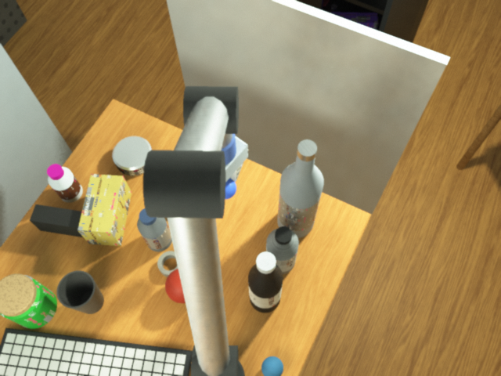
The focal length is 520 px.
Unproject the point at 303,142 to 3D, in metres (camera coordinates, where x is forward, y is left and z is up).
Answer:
(0.808, -0.083, 0.072)

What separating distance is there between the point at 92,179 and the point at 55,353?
335 mm

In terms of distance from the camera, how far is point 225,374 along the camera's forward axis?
0.746m

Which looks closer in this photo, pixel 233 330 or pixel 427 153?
pixel 233 330

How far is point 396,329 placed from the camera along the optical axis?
1734 mm

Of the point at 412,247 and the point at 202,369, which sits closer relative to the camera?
the point at 202,369

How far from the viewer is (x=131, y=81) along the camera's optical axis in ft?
7.212

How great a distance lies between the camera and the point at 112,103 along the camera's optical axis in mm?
1211

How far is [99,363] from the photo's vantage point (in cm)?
94.3

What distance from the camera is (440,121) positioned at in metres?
2.084

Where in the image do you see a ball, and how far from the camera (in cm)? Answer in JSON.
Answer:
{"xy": [272, 366], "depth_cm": 91.3}

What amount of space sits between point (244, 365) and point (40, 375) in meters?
0.370

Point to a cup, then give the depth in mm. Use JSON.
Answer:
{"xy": [80, 292], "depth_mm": 998}

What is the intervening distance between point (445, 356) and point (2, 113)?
153.6 centimetres

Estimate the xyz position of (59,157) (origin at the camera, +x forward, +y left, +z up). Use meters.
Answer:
(1.730, 0.637, 0.101)

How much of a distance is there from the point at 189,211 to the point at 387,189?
1616 mm

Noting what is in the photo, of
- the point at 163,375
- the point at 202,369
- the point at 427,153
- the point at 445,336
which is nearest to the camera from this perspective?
the point at 202,369

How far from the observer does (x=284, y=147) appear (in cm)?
160.7

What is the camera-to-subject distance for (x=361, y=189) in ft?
5.231
